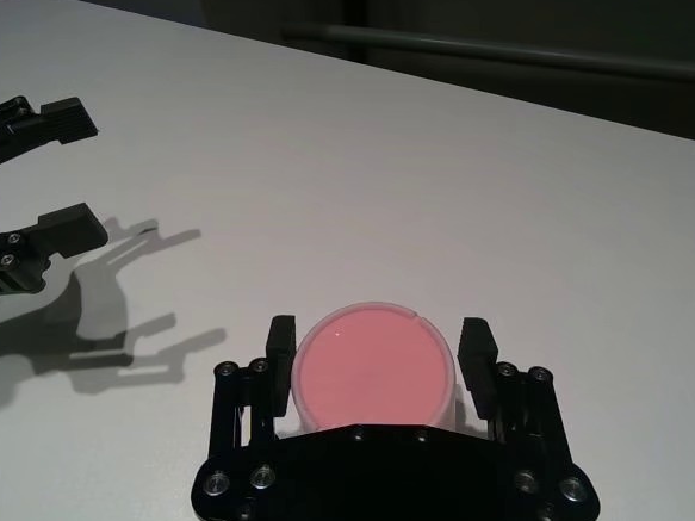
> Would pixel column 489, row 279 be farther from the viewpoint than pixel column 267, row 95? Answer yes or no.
no
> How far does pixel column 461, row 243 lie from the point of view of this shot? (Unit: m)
Looks like 0.284 m.
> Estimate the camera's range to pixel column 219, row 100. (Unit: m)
Depth: 0.397 m.
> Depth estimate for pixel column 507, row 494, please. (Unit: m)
I'd estimate 0.102 m.
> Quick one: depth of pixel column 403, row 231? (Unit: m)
The depth is 0.293 m.
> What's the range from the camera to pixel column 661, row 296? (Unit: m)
0.250 m or so.
